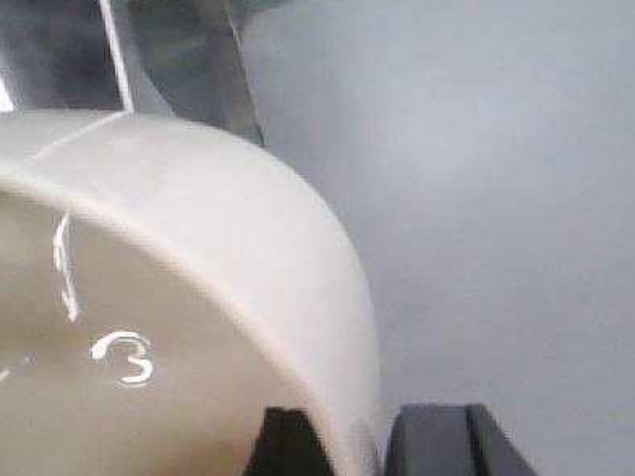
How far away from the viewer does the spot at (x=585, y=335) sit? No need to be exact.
1.11 m
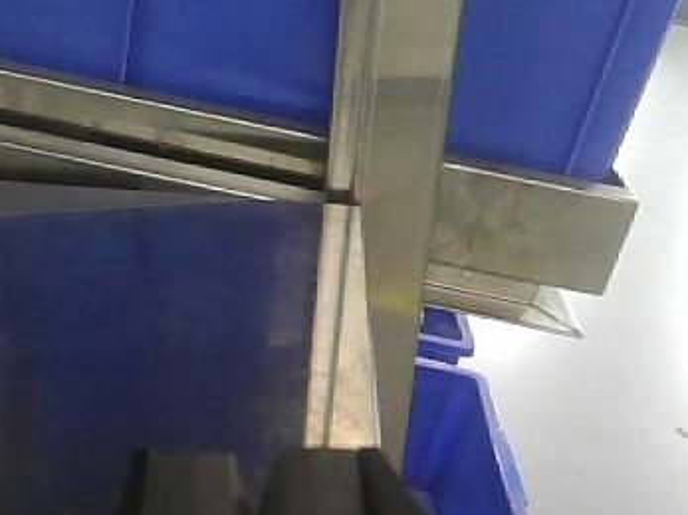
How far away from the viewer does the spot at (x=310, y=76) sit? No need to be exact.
0.62 m
